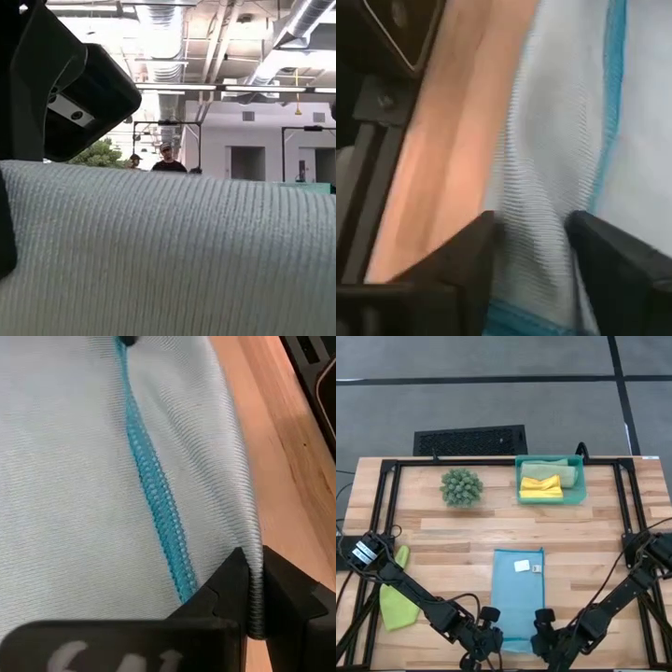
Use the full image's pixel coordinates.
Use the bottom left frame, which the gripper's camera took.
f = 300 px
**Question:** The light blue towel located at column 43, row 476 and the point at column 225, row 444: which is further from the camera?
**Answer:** the light blue towel located at column 43, row 476

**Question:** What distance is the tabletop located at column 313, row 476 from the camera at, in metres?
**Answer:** 0.129 m

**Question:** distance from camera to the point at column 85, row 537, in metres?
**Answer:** 0.128 m

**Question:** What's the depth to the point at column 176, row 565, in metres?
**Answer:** 0.116 m

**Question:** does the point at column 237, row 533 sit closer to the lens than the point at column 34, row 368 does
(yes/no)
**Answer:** yes

